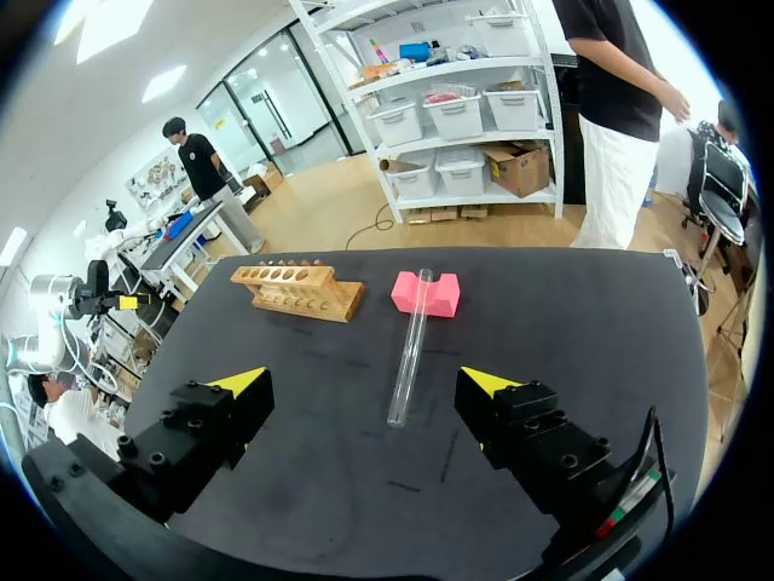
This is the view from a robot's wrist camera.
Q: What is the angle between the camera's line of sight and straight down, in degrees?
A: about 44°
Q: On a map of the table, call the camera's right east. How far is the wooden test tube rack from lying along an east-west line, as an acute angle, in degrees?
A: about 13°
